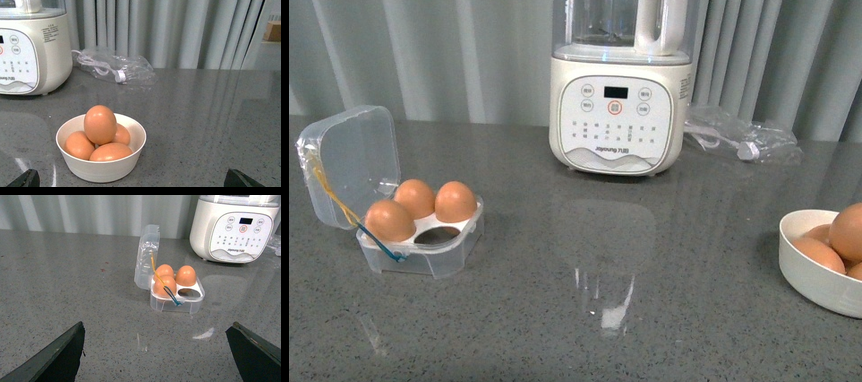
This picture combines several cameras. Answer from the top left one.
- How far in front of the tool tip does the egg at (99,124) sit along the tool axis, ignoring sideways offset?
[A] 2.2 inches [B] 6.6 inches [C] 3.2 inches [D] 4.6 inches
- [B] 6.6 inches
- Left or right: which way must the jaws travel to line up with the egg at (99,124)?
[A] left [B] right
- [A] left
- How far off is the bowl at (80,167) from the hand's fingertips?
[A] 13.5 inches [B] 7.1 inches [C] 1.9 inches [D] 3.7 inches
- [B] 7.1 inches
